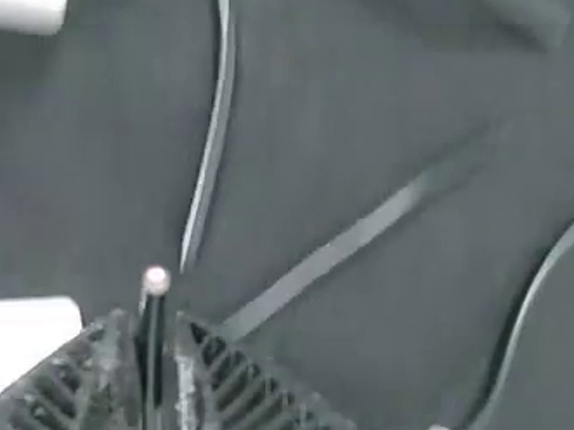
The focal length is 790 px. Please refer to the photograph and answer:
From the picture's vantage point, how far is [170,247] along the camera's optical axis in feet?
0.63

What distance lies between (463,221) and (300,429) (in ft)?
0.44

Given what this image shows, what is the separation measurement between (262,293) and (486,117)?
0.09 meters

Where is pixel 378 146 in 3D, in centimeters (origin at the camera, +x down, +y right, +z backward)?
(-1.8, 2.5, -21.7)

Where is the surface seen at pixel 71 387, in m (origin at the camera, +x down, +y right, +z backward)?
(0.024, -0.030, -0.108)

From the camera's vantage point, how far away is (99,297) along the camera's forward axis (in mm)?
184

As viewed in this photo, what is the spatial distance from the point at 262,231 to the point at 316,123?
1.29 inches

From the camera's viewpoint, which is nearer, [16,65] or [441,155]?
[16,65]

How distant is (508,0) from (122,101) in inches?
4.70

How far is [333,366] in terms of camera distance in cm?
20.6

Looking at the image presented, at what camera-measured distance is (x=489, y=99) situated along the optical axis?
0.763 feet

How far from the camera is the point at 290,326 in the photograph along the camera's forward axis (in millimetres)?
202

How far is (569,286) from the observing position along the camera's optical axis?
237mm

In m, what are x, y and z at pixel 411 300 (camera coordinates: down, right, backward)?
(0.023, 0.033, -0.216)

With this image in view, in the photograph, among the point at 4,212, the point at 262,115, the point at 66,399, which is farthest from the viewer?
the point at 262,115

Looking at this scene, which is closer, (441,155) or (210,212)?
(210,212)

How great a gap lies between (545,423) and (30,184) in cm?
15.5

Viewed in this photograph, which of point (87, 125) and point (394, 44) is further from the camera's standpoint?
point (394, 44)

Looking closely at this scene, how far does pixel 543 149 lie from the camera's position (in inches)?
9.37

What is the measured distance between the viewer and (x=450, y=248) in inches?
8.77

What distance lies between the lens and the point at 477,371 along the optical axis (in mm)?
222

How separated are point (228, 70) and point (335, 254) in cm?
5.5

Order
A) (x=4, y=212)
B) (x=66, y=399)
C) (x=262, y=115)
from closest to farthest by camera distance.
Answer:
(x=66, y=399) < (x=4, y=212) < (x=262, y=115)
